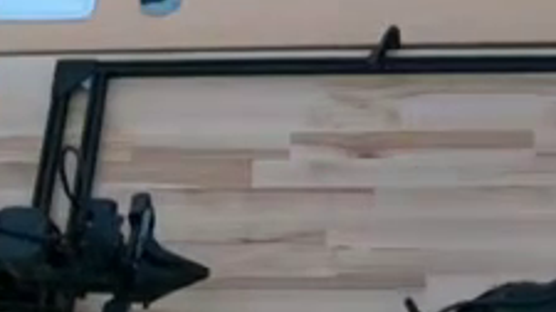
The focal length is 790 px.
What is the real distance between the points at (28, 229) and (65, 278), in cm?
8.7
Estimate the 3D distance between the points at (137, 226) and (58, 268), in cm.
9.6
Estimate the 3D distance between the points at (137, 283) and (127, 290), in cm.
1.5
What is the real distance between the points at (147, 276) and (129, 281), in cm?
1.9
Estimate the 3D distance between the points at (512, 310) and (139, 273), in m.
0.399
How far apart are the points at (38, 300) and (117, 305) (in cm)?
15.9
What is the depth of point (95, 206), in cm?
84.4
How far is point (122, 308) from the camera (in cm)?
81.8
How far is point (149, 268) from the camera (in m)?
0.861
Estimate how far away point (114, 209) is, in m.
0.849
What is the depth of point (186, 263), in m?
0.884
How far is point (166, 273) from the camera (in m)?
0.870
